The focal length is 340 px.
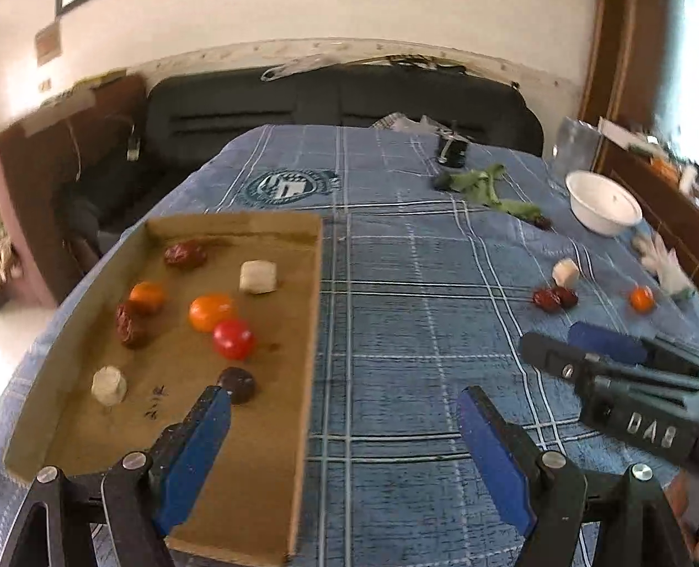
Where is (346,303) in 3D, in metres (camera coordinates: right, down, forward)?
(-0.002, 0.018, 0.297)

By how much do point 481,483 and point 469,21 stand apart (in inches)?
67.48

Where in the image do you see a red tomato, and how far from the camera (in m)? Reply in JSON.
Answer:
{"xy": [232, 338], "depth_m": 0.225}

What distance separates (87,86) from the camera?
101.9cm

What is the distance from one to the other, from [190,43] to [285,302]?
1.784 m

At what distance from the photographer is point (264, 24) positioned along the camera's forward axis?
4.069 ft

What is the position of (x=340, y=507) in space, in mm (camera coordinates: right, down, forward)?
(-5, 129, 165)

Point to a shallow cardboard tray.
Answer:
[302,366]

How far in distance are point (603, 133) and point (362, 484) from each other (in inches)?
52.77

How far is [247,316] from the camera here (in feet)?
0.892

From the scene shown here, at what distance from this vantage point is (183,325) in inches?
10.16

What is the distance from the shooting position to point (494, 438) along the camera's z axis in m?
0.081

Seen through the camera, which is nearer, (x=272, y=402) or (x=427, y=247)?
(x=272, y=402)

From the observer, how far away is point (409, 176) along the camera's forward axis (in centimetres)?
51.8

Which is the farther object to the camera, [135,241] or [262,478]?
[135,241]

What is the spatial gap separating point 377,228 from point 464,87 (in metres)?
1.206

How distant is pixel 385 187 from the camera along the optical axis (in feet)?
1.548

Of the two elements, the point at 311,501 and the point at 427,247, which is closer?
the point at 311,501

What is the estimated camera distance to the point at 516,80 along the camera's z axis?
4.169ft
